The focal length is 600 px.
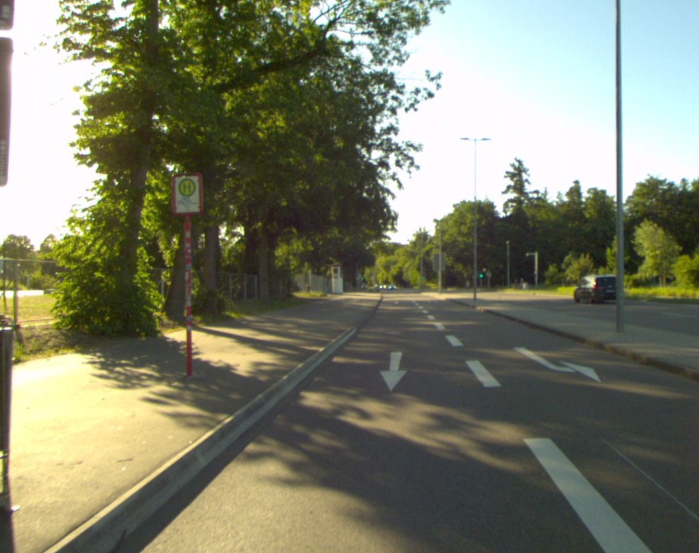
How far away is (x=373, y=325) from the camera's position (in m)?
24.4

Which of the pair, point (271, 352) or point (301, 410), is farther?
point (271, 352)

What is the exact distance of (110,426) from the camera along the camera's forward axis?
686cm

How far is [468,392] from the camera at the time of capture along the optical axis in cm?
901

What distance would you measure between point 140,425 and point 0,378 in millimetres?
2397

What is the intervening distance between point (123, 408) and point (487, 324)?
16435mm

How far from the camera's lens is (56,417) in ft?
24.2

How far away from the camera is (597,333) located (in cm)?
1565

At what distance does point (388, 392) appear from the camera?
9.20 meters

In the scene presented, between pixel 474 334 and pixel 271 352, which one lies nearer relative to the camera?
pixel 271 352

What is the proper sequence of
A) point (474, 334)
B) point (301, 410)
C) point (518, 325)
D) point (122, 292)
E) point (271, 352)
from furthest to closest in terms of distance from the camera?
point (518, 325) > point (474, 334) > point (122, 292) > point (271, 352) > point (301, 410)

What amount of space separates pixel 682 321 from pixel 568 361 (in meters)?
10.3

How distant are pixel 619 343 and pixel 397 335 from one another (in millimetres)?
7760

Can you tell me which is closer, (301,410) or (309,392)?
(301,410)

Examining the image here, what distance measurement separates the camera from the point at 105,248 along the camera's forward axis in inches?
645

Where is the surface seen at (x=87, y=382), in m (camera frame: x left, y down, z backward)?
(3.99, 1.65, -9.82)

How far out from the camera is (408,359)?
13089 mm

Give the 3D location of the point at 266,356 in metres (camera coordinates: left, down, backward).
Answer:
(1.67, 1.69, -12.96)

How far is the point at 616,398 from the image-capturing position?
26.3 ft

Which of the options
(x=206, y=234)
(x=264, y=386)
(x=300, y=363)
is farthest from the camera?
(x=206, y=234)

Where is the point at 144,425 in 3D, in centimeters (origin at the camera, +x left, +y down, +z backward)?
(220, 163, -688)

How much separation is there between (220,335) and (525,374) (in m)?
10.4

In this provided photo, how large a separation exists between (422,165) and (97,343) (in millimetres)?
35232
